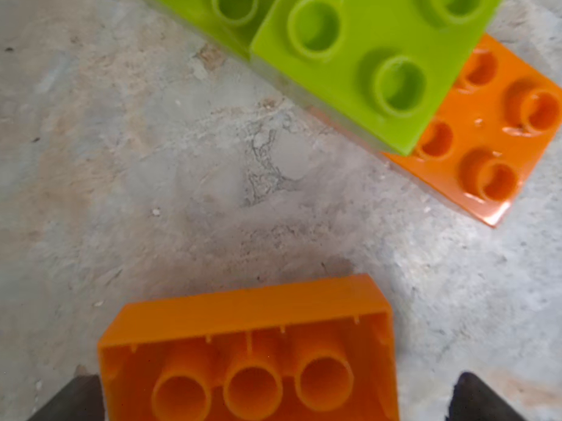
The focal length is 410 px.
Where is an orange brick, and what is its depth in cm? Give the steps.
Location: (501, 114)
Edge pixels: (438, 193), (531, 67)
Apparent size = √((531 - 438)² + (193 - 67)²) = 157 px
True size ≈ 3.6 cm
Distance from the camera = focal length · true size / apparent size = 410 · 3.6 / 157 = 9.4 cm
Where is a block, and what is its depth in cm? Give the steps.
Location: (241, 378)
Edge pixels: (105, 396), (394, 359)
Apparent size = √((394 - 105)² + (396 - 359)²) = 291 px
True size ≈ 6.3 cm
Distance from the camera = focal length · true size / apparent size = 410 · 6.3 / 291 = 8.9 cm
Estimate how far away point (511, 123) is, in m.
0.098
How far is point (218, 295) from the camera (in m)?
0.104
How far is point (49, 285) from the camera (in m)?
0.104
